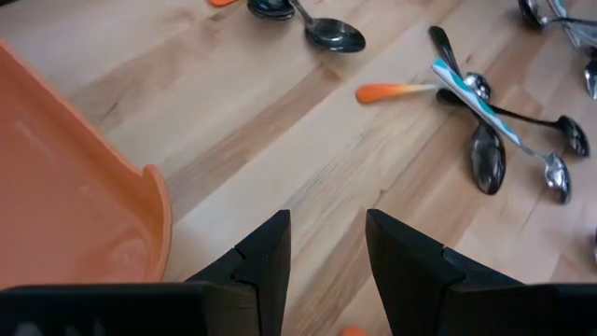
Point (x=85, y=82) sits 9.2 in from the camera.
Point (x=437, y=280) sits 2.4 in from the camera.
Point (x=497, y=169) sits 11.3 in from the camera.
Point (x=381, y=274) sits 3.6 in from the camera.
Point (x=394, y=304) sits 3.4 in from the camera.
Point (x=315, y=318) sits 8.5 in from the camera.
